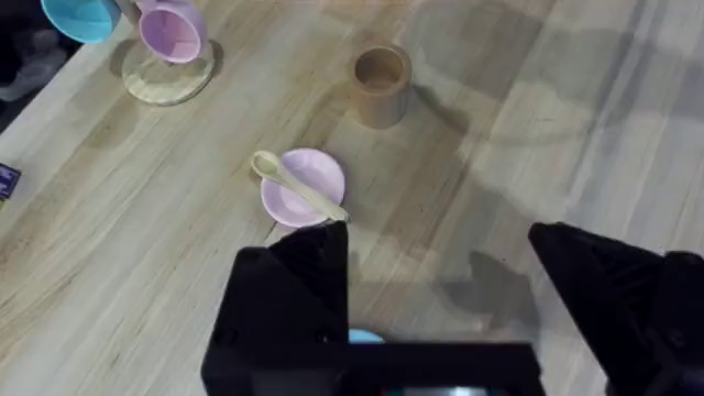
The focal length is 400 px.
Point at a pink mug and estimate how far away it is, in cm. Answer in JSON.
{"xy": [171, 34], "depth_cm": 38.3}
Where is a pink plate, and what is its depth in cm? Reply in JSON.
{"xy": [320, 172], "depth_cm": 38.4}
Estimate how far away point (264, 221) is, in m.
0.377
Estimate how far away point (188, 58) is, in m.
0.392
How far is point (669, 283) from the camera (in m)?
0.116
